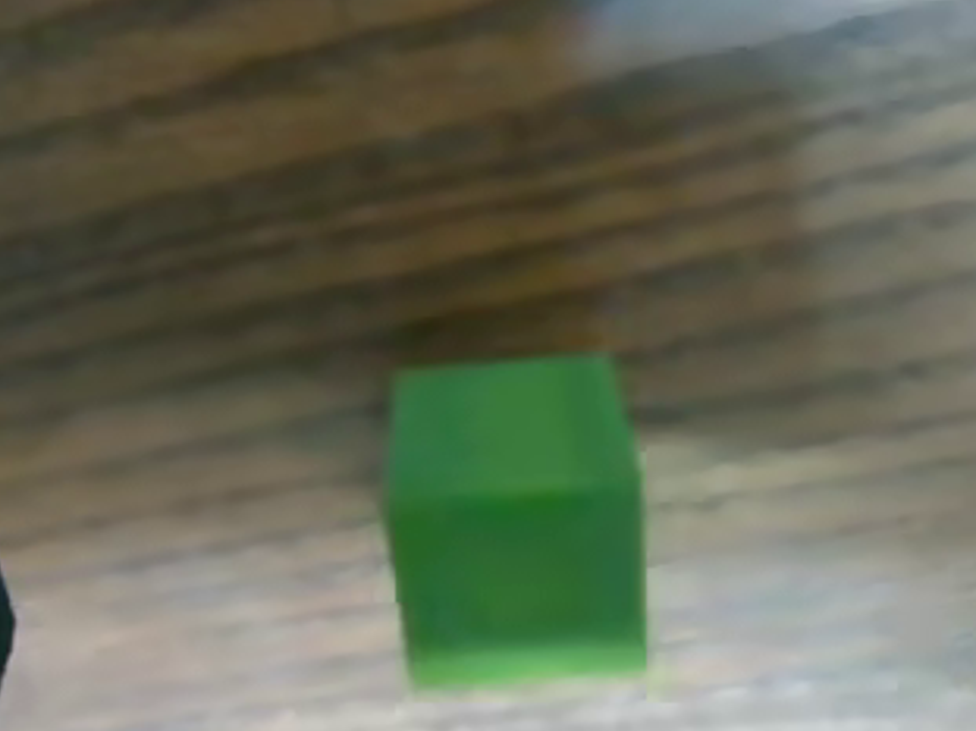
how wide is the green cube at column 513, row 481, more than 6 centimeters? (yes/no)
=> no
The green cube at column 513, row 481: how long?
=> 3.5 centimeters
What's the distance from my viewpoint to the green cube at column 513, row 481?
=> 10.1 centimeters
